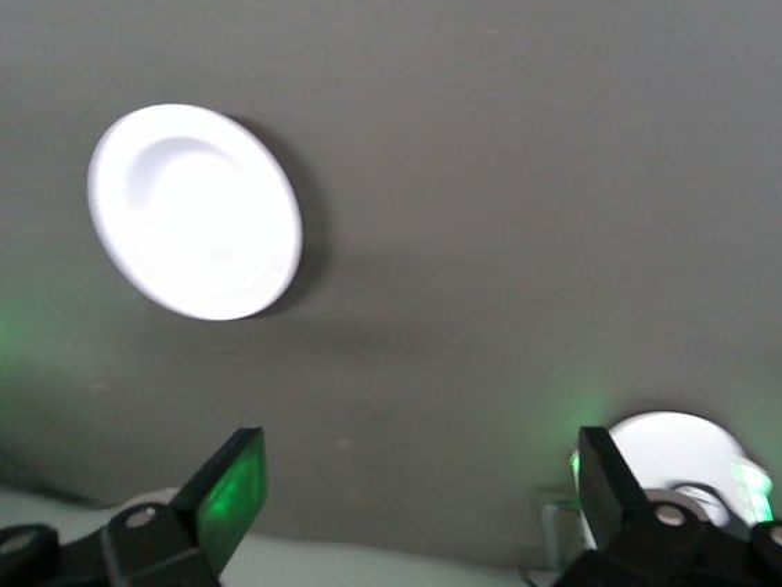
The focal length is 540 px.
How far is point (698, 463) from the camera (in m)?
0.48
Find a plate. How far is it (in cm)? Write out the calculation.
Pixel: (191, 202)
Opposite edges: (143, 108), (246, 315)
Span in the image = sqrt((246 - 143)^2 + (315 - 108)^2) = 231 px
Actual span: about 21.9 cm
Distance from the camera = focal length * actual span / span in the image = 540 * 21.9 / 231 = 51.2 cm
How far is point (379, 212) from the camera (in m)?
0.52
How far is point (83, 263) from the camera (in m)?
0.62
